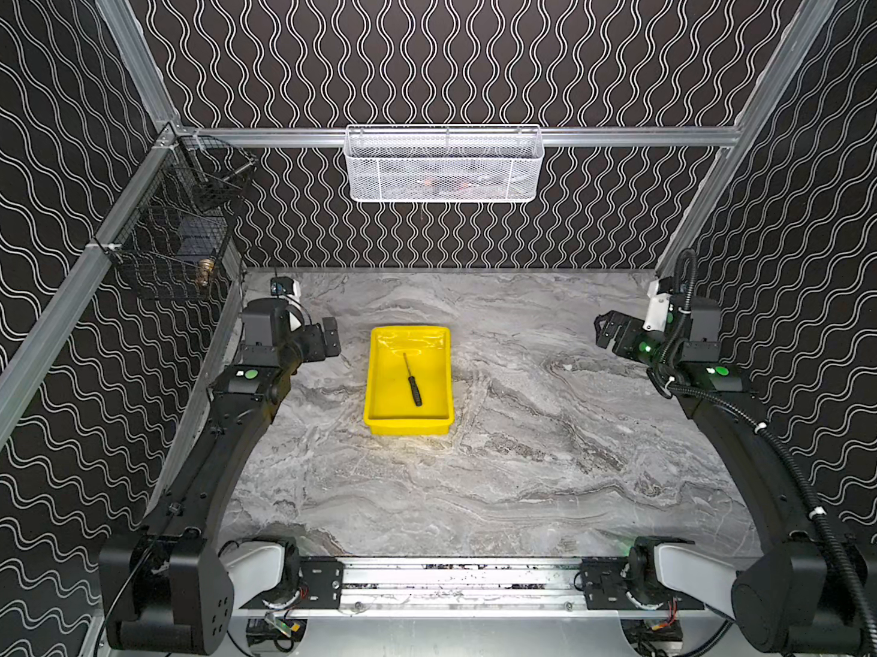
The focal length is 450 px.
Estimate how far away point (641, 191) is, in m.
1.080
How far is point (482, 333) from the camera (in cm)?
110.3
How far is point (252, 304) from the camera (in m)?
0.634
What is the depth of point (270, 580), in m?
0.623
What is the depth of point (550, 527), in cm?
82.3
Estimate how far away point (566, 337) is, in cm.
109.0
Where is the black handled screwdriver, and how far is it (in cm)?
(417, 400), 96.4 cm
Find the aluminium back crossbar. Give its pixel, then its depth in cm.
(222, 137), 93.8 cm
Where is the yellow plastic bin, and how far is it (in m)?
(390, 408), 0.959 m
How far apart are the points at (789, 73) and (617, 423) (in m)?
0.740
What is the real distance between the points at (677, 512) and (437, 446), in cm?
46.8
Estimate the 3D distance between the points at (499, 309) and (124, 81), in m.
0.907
